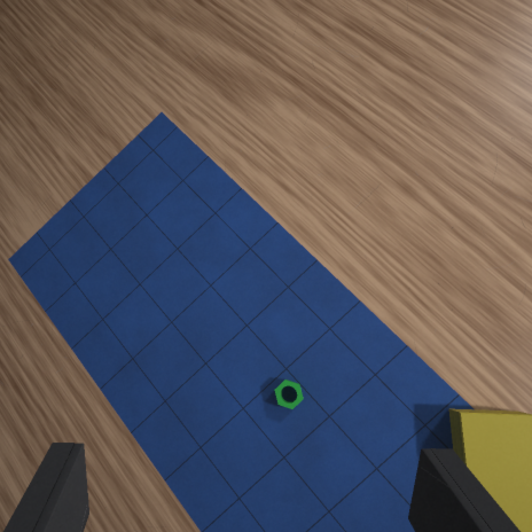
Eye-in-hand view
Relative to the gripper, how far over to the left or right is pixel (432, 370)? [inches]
Right: 6.1in.

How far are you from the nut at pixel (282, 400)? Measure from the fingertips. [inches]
9.2in.

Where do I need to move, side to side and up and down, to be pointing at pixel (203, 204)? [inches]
Left: 0.6in; up: 1.0in.

